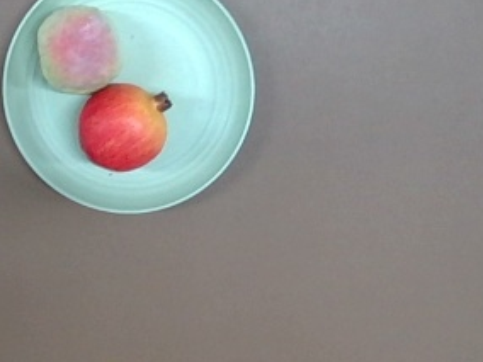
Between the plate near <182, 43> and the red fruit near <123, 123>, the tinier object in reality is the red fruit.
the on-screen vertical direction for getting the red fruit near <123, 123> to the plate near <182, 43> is up
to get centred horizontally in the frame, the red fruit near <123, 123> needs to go right.
